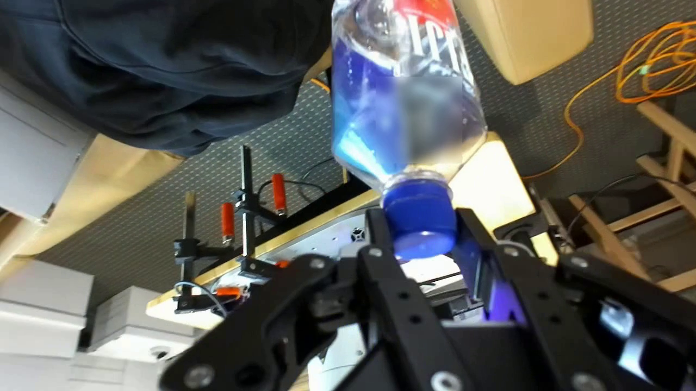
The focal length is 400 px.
[request] Please report the distance between the lens and point (603,18). [centimeters]
[reply] Depth: 127 cm.
[request] Please report the distance between the lens and point (130,318). [centimeters]
[reply] Depth: 201 cm.
[request] Please report the distance between the lens and point (501,366). [centimeters]
[reply] Depth: 8 cm.
